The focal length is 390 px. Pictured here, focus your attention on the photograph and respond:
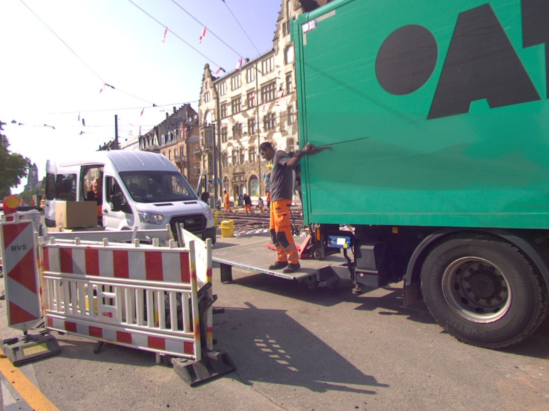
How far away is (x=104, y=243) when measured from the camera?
536cm

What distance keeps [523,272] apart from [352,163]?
189 centimetres

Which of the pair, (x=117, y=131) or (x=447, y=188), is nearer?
(x=447, y=188)

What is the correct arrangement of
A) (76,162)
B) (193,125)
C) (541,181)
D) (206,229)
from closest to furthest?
(541,181) < (206,229) < (76,162) < (193,125)

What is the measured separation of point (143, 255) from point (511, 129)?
4.41 metres

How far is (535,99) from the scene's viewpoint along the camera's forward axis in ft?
9.99

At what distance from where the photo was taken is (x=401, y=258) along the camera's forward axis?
4.06 m

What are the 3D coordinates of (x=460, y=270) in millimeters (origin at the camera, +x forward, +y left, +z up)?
(3564, -1691, -573)

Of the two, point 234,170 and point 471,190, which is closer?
point 471,190

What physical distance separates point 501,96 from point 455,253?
1375 mm

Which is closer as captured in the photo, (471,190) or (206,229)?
(471,190)

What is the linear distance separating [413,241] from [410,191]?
0.52m

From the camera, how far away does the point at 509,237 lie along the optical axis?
3.23 metres

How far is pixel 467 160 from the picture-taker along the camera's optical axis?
3.47 meters

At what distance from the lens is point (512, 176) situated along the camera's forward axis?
321 centimetres

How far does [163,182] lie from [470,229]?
7760 mm

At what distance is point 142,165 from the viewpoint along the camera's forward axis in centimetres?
973

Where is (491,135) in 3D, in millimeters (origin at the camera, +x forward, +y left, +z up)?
(3303, -1839, 583)

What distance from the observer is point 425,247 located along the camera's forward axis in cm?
388

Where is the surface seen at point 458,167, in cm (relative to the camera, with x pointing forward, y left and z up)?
(351, -165, 33)

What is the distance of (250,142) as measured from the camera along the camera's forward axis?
52074 millimetres

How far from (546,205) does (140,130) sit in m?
20.5

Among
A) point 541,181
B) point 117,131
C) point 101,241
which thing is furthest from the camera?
point 117,131
